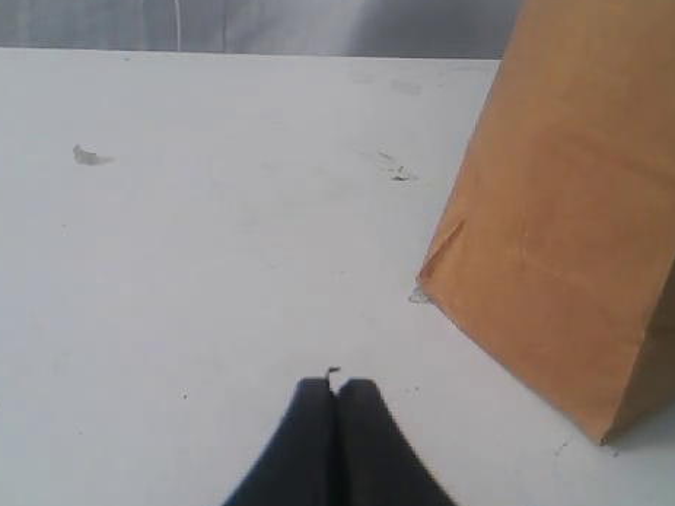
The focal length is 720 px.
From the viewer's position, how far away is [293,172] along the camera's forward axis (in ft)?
1.748

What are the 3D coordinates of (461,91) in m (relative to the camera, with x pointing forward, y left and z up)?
(0.711, -0.123, 0.160)

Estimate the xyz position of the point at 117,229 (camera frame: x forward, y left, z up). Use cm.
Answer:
(44.4, 13.7, 1.5)

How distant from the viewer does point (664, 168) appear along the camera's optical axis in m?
0.275

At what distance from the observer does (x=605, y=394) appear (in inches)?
12.85

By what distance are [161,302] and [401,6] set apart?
1.676 ft

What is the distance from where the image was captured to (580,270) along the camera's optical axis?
0.317 metres

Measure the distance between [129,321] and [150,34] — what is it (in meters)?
0.448

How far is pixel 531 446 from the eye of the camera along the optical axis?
34.0 centimetres

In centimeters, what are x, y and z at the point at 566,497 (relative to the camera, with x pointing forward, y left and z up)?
(31.8, -9.9, -10.6)

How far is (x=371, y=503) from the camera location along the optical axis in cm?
8.0

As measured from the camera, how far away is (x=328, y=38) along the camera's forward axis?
778 mm

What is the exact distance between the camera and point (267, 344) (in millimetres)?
376

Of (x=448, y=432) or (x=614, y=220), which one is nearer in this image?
(x=614, y=220)

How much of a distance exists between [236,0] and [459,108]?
0.848 feet

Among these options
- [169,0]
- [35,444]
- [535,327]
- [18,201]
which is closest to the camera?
[35,444]

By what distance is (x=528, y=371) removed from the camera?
36.2cm

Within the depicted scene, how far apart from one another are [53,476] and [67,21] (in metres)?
0.549

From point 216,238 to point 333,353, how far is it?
121mm

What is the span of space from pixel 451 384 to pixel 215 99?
36.5 centimetres

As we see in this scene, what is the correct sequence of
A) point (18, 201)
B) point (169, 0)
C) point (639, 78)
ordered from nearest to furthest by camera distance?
1. point (639, 78)
2. point (18, 201)
3. point (169, 0)

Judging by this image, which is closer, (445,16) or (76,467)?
(76,467)

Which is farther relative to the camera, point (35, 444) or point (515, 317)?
point (515, 317)
